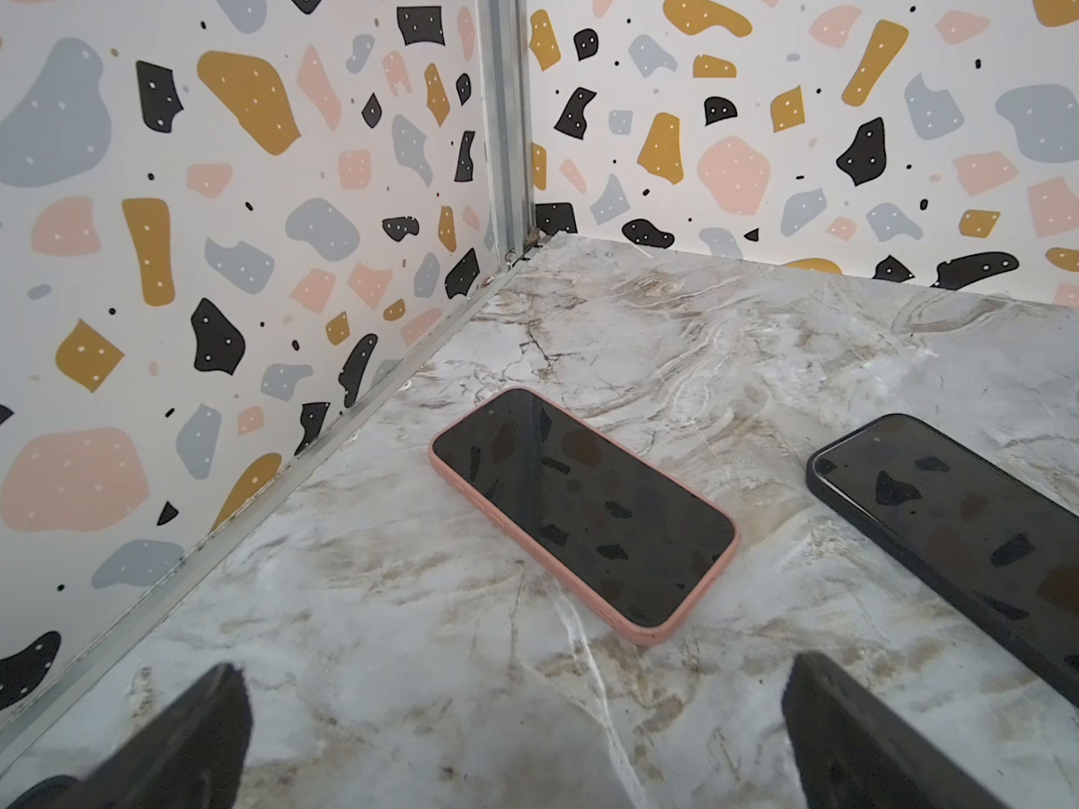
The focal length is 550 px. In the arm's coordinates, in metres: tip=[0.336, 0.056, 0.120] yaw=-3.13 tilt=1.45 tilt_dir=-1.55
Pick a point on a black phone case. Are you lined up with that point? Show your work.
Black phone case: pixel (1057, 674)
Going straight down, the gripper lands: below the image
Offset right in the image ≈ 0.186 m
Offset up in the image ≈ 0.055 m
Image right, in the arm's axes = (cos(yaw), sin(yaw)) = (cos(-3.13), sin(-3.13)) = (-1.000, -0.012)
Image up, in the arm's axes = (-sin(yaw), cos(yaw)) = (0.012, -1.000)
Move = offset right × image right + offset up × image up = 0.186 × (-1.000, -0.012) + 0.055 × (0.012, -1.000) = (-0.185, -0.057) m
Goal = tip + move = (0.336, 0.056) + (-0.185, -0.057) = (0.151, -0.001) m
Distance to move = √((-0.185)² + (-0.057)²) = 0.194 m
Lined up (within 0.02 m)? 0.194 ≥ 0.02, so no
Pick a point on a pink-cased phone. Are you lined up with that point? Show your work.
Pink-cased phone: pixel (636, 633)
Going straight down, the gripper lands: below the image
Offset right in the image ≈ 0.044 m
Offset up in the image ≈ 0.075 m
Image right, in the arm's axes = (cos(yaw), sin(yaw)) = (cos(-3.13), sin(-3.13)) = (-1.000, -0.012)
Image up, in the arm's axes = (-sin(yaw), cos(yaw)) = (0.012, -1.000)
Move = offset right × image right + offset up × image up = 0.044 × (-1.000, -0.012) + 0.075 × (0.012, -1.000) = (-0.043, -0.076) m
Goal = tip + move = (0.336, 0.056) + (-0.043, -0.076) = (0.293, -0.020) m
Distance to move = √((-0.043)² + (-0.076)²) = 0.087 m
Lined up (within 0.02 m)? 0.087 ≥ 0.02, so no
